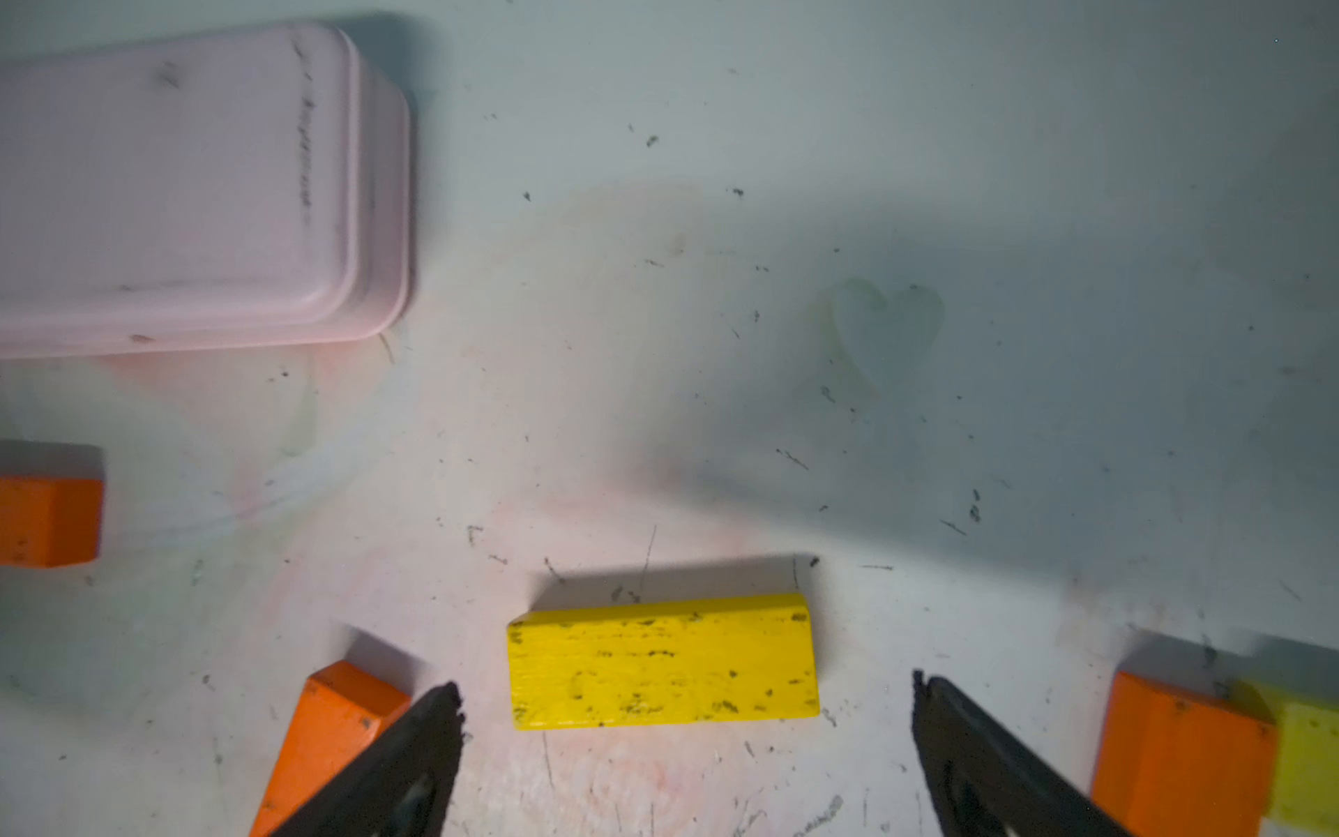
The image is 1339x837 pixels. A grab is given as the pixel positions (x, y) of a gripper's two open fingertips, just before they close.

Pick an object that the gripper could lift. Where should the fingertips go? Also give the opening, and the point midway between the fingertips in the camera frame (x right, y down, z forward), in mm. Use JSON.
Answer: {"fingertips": [[655, 564], [670, 747]], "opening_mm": 52, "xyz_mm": [-4, 65, 149]}

